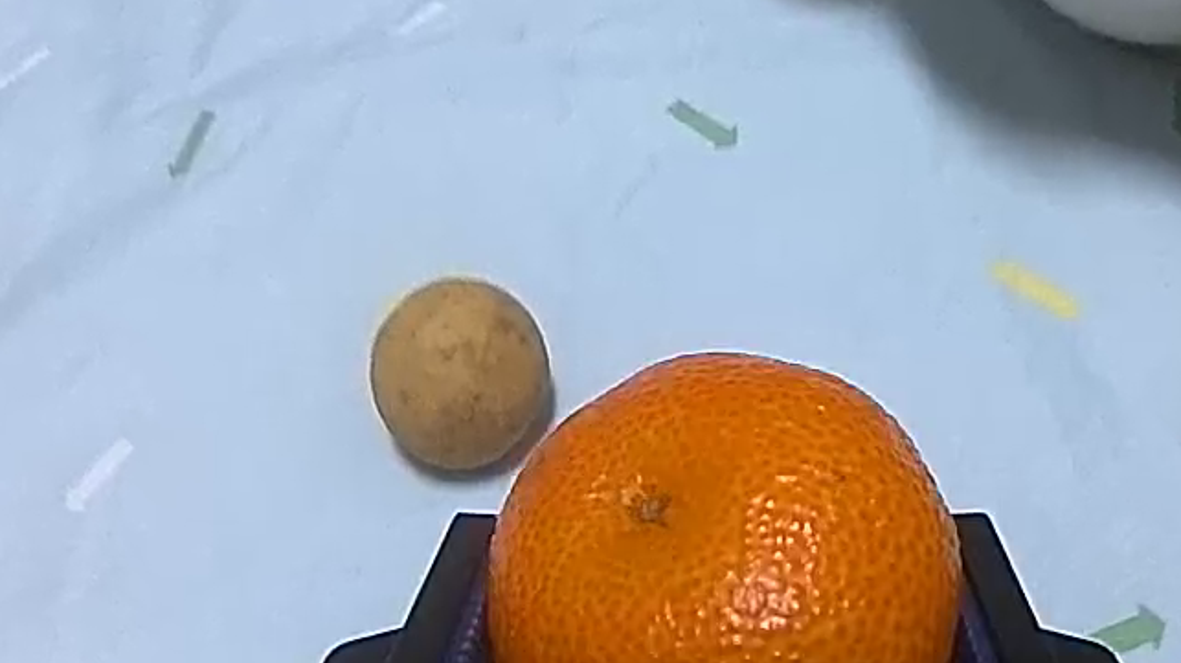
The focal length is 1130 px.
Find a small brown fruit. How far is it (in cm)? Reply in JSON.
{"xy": [454, 375], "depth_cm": 15.0}
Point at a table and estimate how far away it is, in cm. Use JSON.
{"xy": [362, 32], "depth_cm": 22.3}
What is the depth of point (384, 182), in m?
0.196
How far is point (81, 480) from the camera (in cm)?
15.7
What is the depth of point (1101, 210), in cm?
19.2
